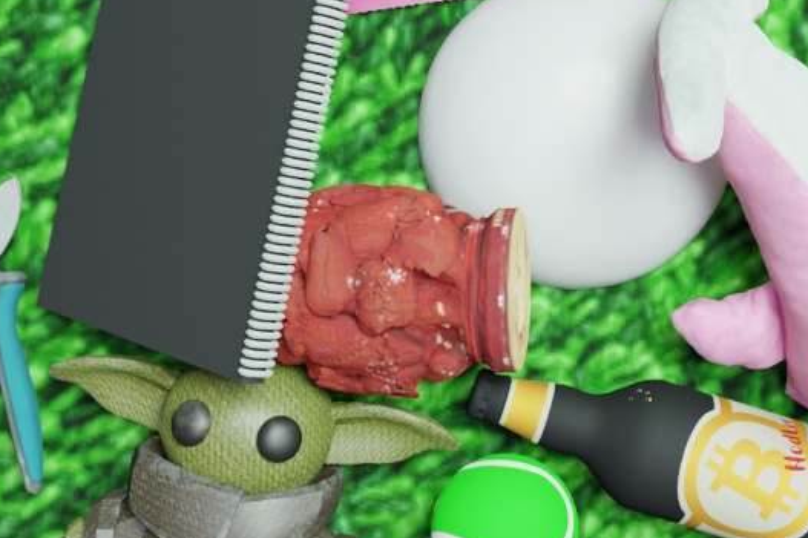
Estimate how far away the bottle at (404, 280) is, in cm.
60.7
